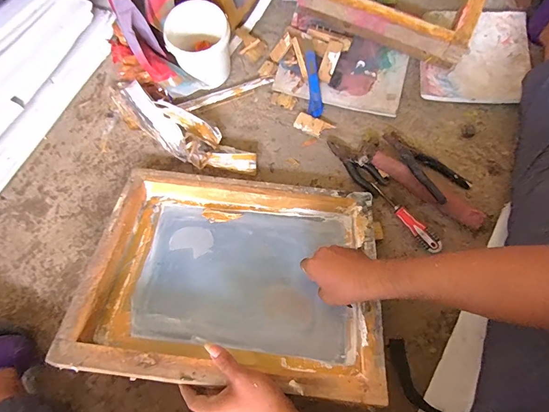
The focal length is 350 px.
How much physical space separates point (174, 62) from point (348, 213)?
0.461 metres

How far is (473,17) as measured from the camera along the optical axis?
0.699 m

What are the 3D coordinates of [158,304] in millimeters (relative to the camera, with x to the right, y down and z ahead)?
(-187, 158, 545)

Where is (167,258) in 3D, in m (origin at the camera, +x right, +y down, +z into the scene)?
(-0.187, 0.092, 0.594)

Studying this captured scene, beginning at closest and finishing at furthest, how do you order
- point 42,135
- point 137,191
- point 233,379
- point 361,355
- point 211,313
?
point 233,379
point 361,355
point 211,313
point 137,191
point 42,135

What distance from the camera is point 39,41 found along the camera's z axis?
2.113 feet

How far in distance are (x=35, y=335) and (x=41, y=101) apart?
1.458 ft

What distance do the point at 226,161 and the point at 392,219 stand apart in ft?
1.124

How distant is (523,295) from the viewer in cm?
36.8

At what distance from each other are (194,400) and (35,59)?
664 millimetres

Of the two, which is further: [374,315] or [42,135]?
[42,135]

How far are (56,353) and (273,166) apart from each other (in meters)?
0.479

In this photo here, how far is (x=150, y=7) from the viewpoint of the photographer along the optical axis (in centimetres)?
66.6

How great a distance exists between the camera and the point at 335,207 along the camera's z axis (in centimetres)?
65.4

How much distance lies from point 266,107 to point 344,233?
31.7 cm

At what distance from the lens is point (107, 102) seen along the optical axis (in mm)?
730

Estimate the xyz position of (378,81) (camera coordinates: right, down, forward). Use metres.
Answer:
(0.223, -0.267, 0.759)

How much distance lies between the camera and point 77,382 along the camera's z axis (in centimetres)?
57.1

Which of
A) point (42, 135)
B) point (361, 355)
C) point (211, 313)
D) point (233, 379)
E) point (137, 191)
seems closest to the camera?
point (233, 379)

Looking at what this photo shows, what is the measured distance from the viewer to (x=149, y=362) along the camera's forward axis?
17.90 inches

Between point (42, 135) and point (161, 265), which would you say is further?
point (42, 135)

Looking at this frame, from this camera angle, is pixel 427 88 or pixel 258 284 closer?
pixel 258 284

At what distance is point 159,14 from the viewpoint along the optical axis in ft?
2.218
